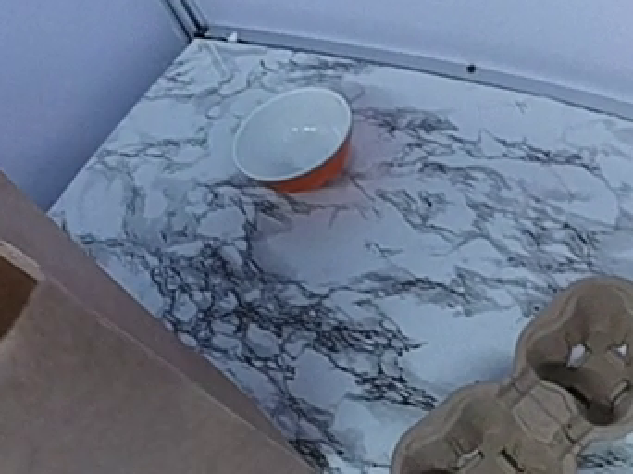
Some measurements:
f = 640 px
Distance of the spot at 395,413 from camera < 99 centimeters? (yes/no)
Yes.
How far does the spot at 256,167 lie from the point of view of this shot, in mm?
598 millimeters.
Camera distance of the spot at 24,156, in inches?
30.1 inches.
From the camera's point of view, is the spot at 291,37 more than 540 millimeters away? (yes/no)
Yes.
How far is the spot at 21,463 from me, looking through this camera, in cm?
22.2 centimeters.
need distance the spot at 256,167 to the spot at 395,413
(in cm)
26.7 centimeters.
